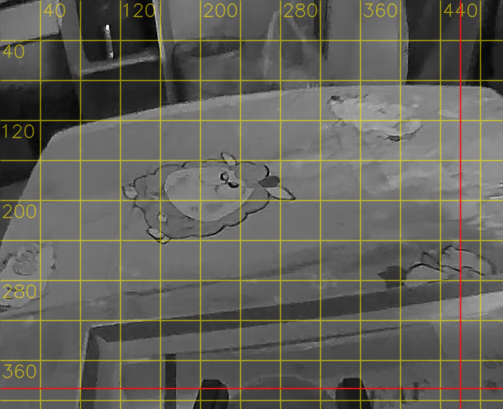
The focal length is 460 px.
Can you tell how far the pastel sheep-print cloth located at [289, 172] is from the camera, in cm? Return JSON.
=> {"answer_cm": 37.0}
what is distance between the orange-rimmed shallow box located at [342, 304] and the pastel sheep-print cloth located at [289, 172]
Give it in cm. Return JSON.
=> {"answer_cm": 16.6}
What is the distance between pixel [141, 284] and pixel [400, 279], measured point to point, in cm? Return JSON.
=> {"answer_cm": 16.6}
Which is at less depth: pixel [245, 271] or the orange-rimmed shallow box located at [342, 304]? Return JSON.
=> {"answer": "orange-rimmed shallow box located at [342, 304]"}
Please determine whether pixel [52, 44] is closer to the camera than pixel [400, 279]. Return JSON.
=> {"answer": false}
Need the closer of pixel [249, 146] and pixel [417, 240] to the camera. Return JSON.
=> {"answer": "pixel [417, 240]"}
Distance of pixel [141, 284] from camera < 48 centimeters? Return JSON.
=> {"answer": true}
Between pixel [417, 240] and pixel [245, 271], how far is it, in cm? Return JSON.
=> {"answer_cm": 11.9}
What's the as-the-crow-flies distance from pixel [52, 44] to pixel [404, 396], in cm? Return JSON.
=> {"answer_cm": 177.8}
